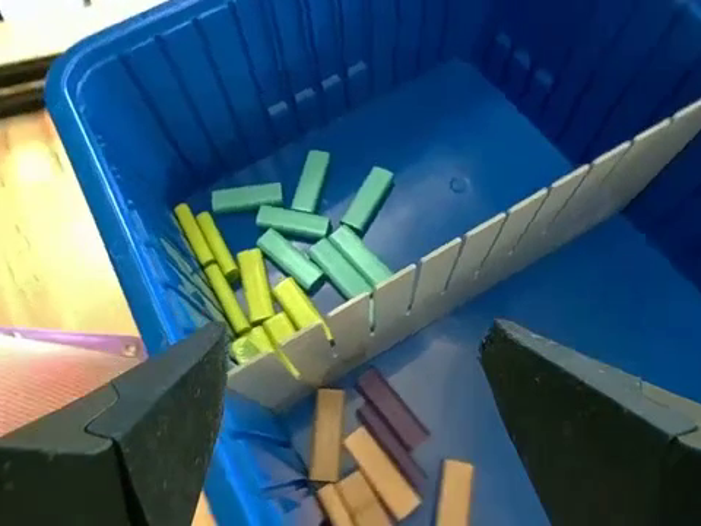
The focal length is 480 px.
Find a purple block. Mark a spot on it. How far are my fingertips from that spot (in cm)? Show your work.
Where the fingertips would meet: at (365, 345), depth ≈ 10.9 cm
Purple block: at (368, 417), depth ≈ 40.9 cm
Forward = object depth - fingertip depth = 40.9 - 10.9 = 30.0 cm
Right of the fingertips ≈ 3.2 cm
Down from the fingertips ≈ 11.3 cm
Straight-line distance = √(forward² + right² + down²) = √(30.0² + 3.2² + 11.3²) = 32.2 cm
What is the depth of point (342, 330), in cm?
30.9
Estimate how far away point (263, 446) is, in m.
0.29
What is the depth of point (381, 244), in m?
0.48
